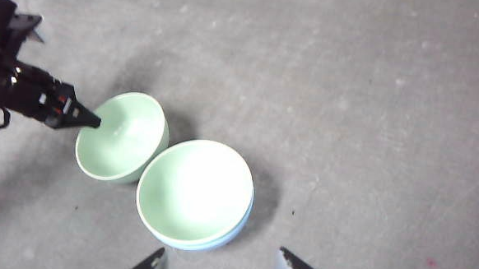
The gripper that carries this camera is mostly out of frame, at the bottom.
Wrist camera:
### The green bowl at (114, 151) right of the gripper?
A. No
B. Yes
A. No

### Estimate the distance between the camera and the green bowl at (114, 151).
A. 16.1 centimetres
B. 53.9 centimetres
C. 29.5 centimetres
B. 53.9 centimetres

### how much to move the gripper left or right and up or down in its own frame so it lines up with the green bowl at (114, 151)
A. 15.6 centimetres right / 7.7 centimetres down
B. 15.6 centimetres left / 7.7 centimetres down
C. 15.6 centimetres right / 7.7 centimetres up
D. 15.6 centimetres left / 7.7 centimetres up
B. 15.6 centimetres left / 7.7 centimetres down

